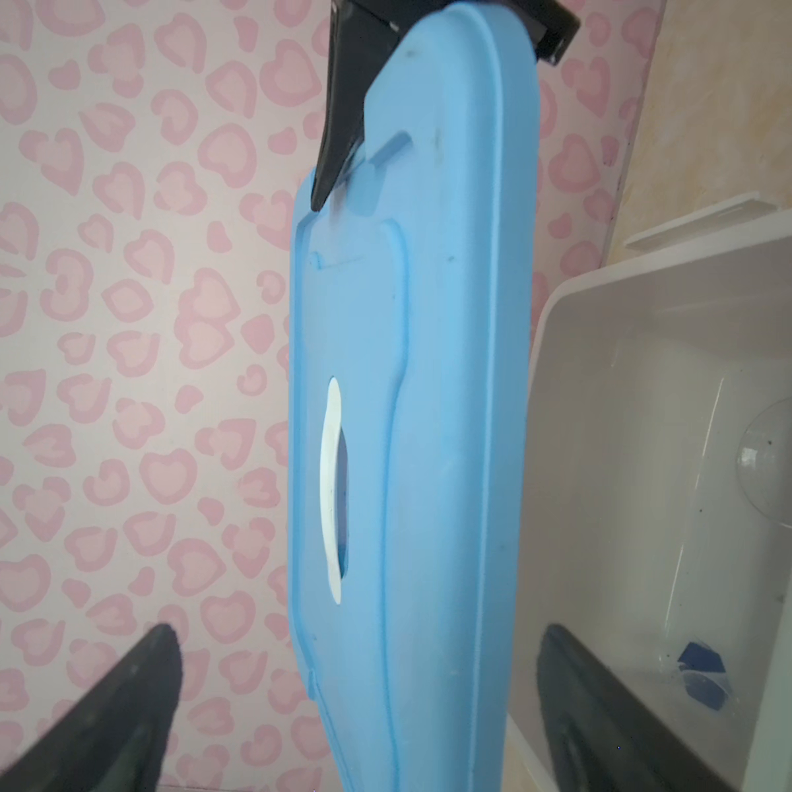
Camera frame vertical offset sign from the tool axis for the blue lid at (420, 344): Up
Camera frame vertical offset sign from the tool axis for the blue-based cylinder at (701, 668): Down
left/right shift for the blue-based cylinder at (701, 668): 11.4 inches to the right
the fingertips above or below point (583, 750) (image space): Above
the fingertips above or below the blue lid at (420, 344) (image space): Below
